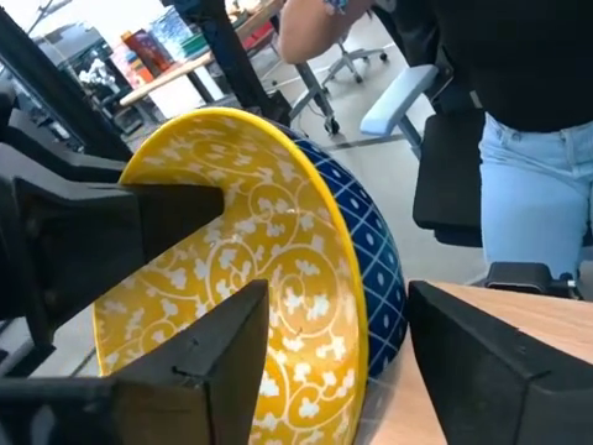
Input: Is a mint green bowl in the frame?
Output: nope
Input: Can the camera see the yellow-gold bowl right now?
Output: yep
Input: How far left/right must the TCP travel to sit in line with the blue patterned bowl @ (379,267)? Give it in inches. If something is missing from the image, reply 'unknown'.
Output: right: 0.4 in
